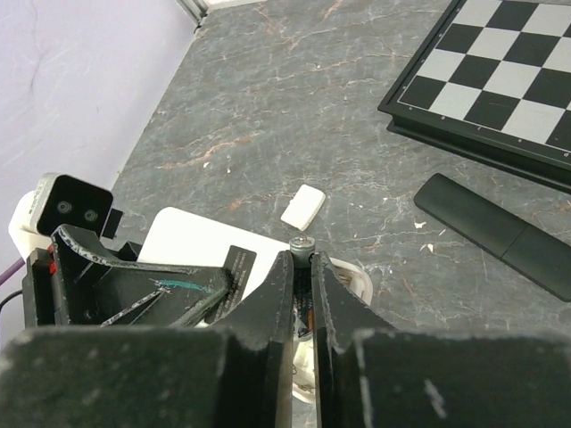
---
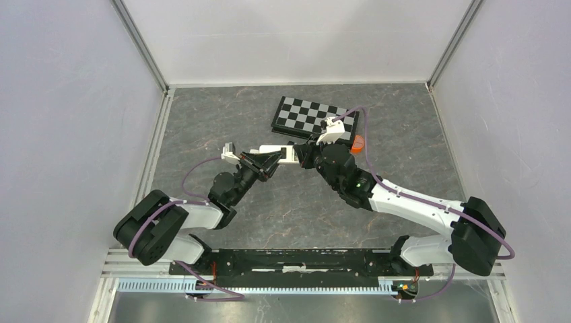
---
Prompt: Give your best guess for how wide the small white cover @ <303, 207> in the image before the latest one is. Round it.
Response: 0.05 m

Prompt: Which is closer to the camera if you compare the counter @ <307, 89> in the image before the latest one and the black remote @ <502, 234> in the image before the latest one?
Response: the black remote

